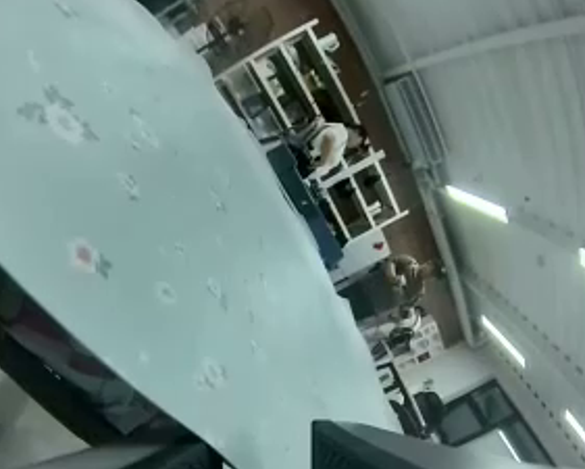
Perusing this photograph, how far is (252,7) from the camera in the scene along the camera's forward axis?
4089mm

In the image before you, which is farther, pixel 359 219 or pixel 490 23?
pixel 359 219

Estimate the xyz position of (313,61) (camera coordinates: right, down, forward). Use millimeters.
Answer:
(318, -2461, 4253)

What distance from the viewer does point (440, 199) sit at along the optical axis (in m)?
5.127

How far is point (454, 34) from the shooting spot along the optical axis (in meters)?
2.815

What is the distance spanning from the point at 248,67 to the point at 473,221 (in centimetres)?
397.8

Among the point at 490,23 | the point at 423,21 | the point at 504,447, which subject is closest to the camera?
the point at 490,23

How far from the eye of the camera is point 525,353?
4259 millimetres

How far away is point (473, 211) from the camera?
14.663 feet

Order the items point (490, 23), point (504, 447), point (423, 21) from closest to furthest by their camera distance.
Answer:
1. point (490, 23)
2. point (423, 21)
3. point (504, 447)

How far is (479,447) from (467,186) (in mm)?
4522

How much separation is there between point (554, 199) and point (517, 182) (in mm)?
567

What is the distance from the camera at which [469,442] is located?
4642 mm

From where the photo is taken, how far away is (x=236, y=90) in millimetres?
3932

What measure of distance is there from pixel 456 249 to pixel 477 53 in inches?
147.27

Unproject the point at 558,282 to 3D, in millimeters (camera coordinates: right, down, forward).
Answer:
(3052, 467, 3014)

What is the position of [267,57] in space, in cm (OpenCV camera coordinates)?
(-31.1, -243.8, 407.3)

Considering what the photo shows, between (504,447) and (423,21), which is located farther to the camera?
(504,447)

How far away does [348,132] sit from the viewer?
299.5cm

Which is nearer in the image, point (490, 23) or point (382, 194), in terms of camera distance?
point (490, 23)

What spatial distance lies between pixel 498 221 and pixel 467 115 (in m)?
1.467

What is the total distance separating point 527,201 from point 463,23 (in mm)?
1930

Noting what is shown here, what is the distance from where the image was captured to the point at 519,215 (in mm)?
3255
